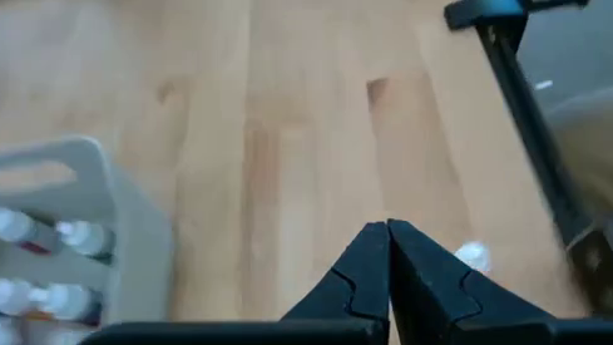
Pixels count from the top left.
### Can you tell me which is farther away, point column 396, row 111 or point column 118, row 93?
point column 118, row 93

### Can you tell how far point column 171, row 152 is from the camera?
around 317 millimeters

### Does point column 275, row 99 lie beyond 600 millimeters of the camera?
no

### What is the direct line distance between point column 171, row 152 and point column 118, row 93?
around 96 millimeters

